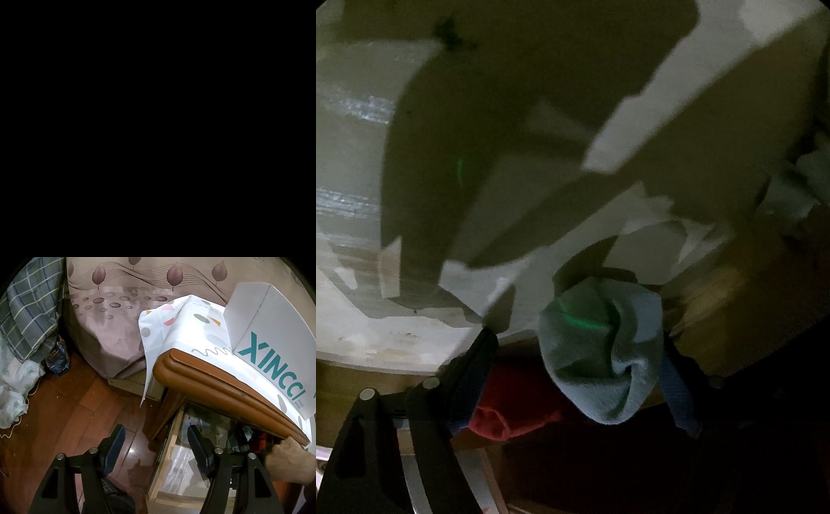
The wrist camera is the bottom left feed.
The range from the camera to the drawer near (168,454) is 203 millimeters.
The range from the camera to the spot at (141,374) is 498 millimeters.
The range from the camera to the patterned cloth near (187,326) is 144 millimeters.
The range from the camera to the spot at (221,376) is 105 millimeters.
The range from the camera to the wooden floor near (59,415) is 491 millimeters.
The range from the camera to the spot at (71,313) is 375 millimeters.
